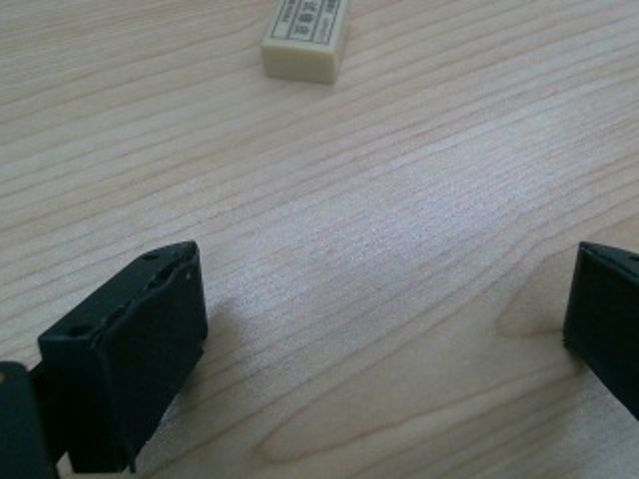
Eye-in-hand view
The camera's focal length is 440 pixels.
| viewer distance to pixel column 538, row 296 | 4 inches |
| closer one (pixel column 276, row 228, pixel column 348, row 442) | pixel column 348, row 442 |
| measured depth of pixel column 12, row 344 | 4 inches |
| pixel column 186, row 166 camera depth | 5 inches |
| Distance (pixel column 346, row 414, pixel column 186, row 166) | 3 inches |
